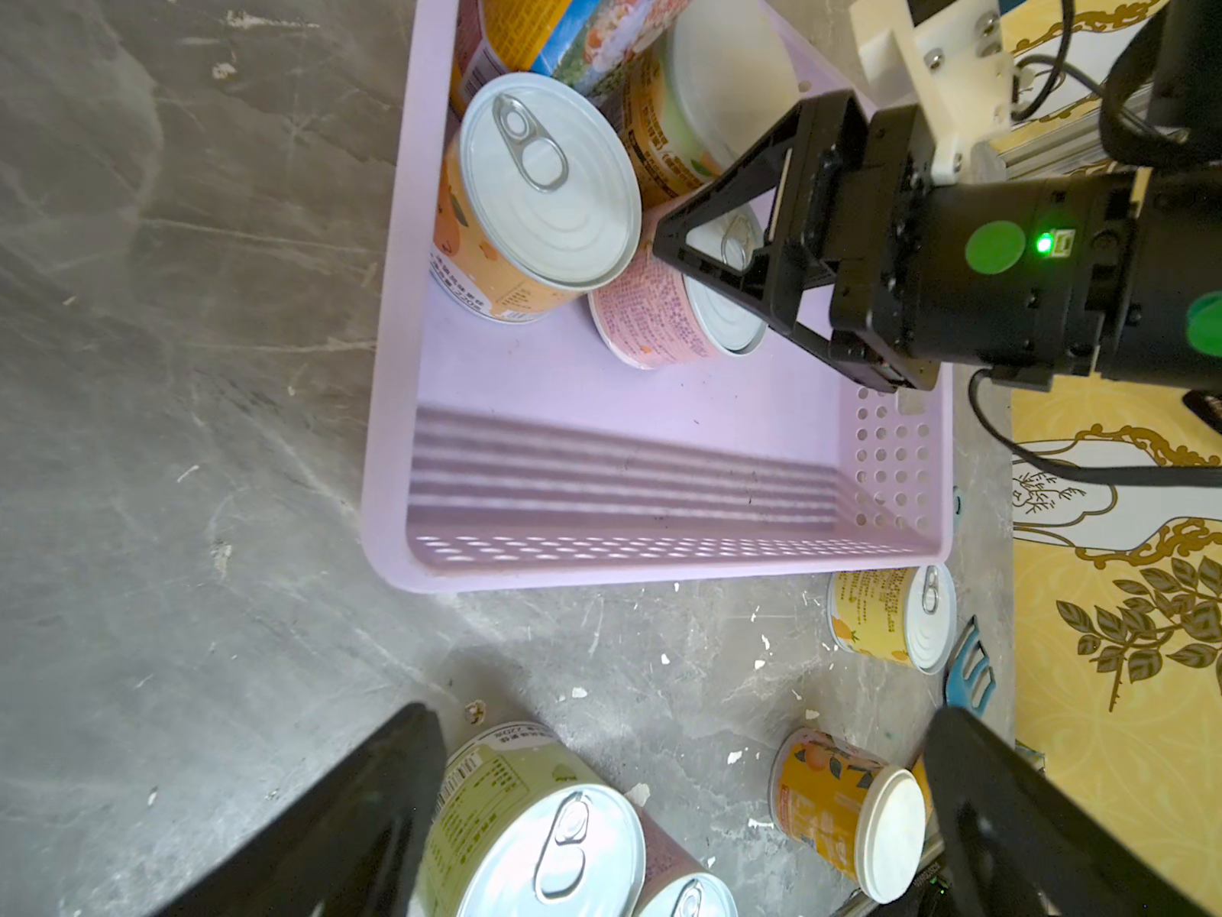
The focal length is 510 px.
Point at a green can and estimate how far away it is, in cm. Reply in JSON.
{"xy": [537, 845], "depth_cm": 18.2}
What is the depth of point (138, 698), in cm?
16.4
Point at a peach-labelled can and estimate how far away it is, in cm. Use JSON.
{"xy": [848, 804], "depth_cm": 30.3}
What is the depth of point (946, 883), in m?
0.446
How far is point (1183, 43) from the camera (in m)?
0.118
